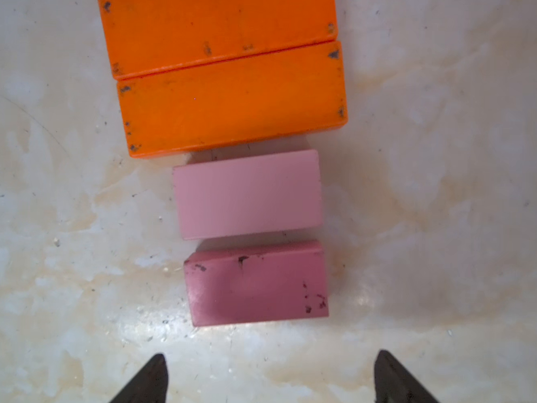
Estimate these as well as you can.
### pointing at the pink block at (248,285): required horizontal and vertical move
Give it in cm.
Lining up the fingers on the pink block at (248,285) means moving them 0.7cm left and 1.2cm up.

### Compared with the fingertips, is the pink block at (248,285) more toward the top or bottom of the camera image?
The pink block at (248,285) is nearer the top of the camera image than the fingertips.

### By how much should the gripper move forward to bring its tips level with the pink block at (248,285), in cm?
Looking down the gripper's axis, the fingertips are behind the pink block at (248,285) by 3.1cm.

